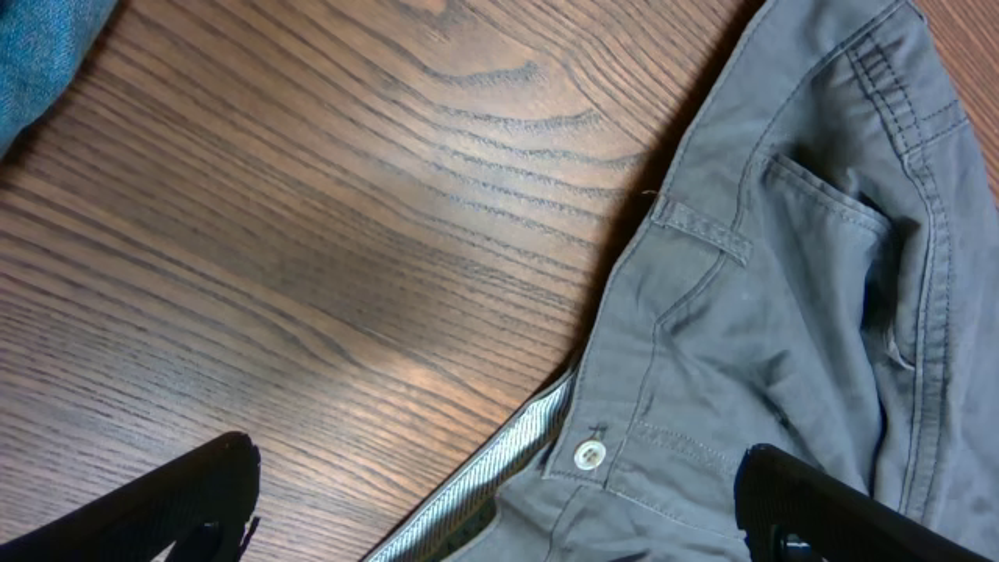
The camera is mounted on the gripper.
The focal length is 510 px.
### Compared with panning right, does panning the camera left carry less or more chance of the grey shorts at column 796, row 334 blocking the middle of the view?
less

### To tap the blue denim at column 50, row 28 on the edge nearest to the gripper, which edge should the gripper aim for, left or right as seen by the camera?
right

